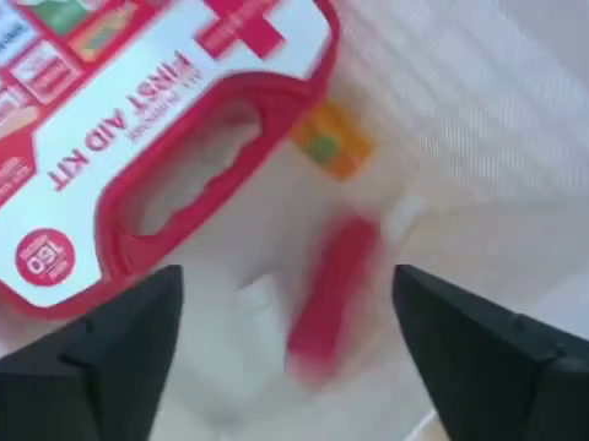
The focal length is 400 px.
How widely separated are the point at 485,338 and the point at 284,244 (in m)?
0.24

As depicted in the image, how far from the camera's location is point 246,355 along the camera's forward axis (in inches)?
11.98

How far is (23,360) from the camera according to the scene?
0.06m

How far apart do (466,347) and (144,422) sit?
6.5 centimetres

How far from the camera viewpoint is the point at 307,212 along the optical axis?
0.31 meters

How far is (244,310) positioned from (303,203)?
9.4 centimetres

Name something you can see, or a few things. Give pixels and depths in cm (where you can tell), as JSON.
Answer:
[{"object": "white rolls", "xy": [257, 300], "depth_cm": 30.8}, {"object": "first-aid case", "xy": [91, 135]}, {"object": "red tube", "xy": [330, 294]}]

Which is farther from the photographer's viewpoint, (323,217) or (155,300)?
(323,217)

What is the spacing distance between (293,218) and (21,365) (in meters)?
0.26

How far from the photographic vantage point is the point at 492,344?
7.2cm

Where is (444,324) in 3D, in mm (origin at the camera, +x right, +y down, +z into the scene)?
(31, 21, 85)

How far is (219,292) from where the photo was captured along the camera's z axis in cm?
30.4

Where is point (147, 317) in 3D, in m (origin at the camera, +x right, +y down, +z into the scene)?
(-0.029, 0.019, 0.077)

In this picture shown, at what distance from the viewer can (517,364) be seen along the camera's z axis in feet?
0.22

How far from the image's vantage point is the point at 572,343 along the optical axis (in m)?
0.07

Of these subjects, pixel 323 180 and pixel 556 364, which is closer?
pixel 556 364

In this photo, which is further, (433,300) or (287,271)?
(287,271)

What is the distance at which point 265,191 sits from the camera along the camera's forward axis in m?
0.31
